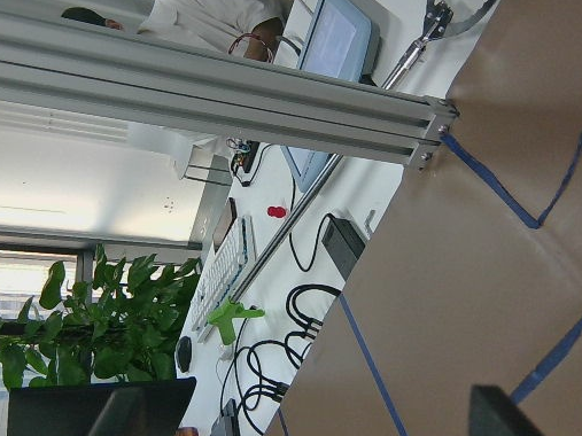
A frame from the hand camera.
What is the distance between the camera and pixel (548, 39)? The camera is 41.7 centimetres from pixel (548, 39).
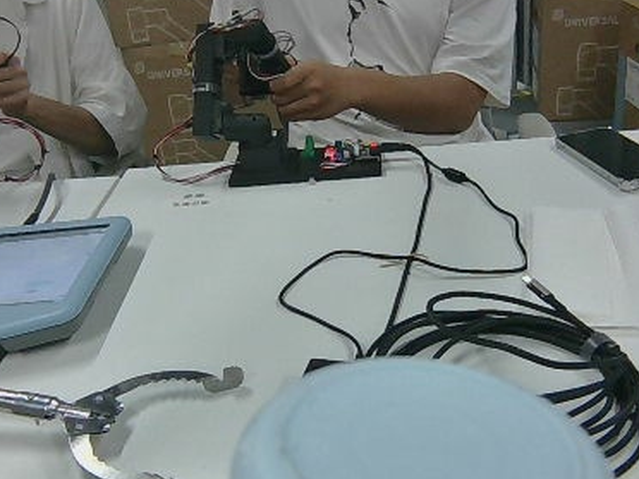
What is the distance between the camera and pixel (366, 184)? The camera is 99.0 centimetres from pixel (366, 184).
